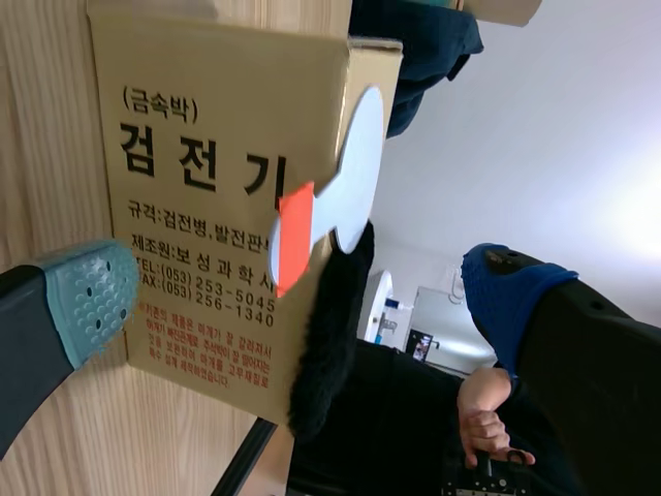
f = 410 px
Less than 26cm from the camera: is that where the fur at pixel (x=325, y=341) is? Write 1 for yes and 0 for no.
1
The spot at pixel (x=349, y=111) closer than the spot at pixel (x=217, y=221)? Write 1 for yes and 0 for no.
1
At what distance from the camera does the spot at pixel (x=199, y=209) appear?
16.1cm.
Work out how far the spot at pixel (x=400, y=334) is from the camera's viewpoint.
249.6cm.
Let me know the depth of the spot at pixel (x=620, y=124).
113.9cm.
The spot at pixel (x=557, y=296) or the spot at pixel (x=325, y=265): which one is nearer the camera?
The spot at pixel (x=557, y=296).
